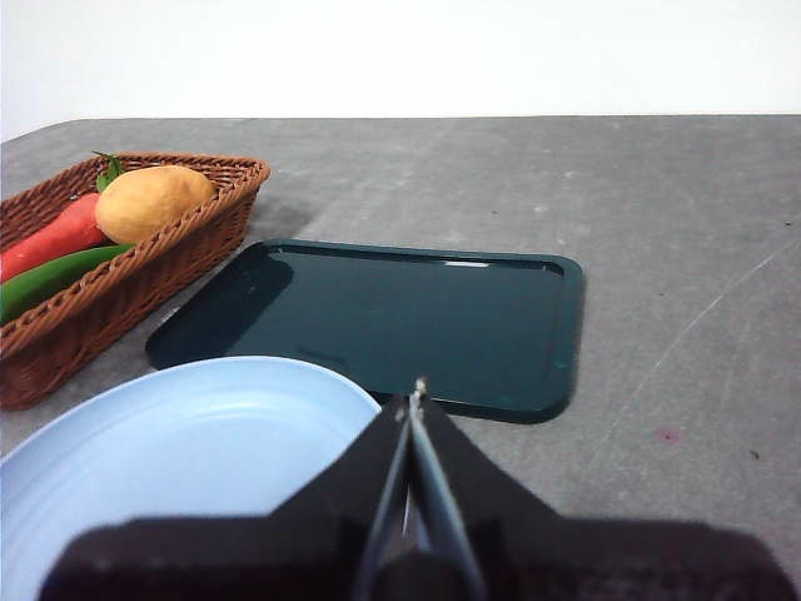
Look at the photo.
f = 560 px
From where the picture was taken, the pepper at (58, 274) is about 39 centimetres away.
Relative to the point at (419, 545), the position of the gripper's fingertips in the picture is higher.
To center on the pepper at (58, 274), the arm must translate left.
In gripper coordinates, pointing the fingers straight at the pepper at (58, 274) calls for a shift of 24 centimetres to the left and 5 centimetres down.
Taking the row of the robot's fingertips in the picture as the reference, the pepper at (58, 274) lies above it.
